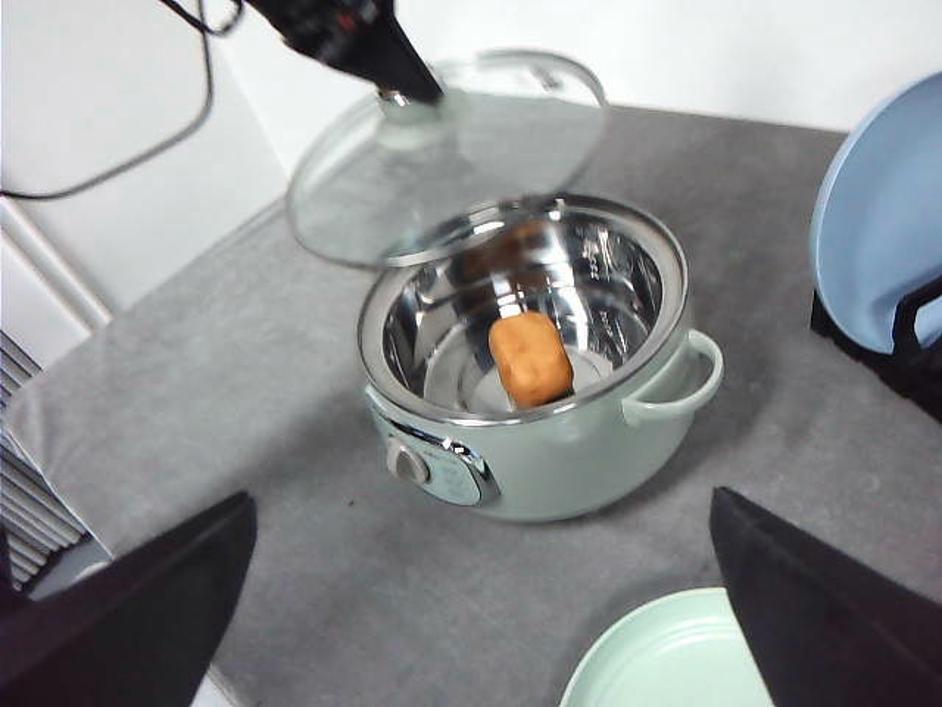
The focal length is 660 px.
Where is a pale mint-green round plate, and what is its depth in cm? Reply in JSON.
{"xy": [679, 651], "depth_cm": 40.1}
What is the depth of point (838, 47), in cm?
68.6
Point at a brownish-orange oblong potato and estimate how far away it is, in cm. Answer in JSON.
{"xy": [524, 342], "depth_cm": 48.8}
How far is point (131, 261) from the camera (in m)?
1.470
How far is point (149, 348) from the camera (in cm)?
77.3
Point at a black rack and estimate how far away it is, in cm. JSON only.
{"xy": [910, 368], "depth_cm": 47.8}
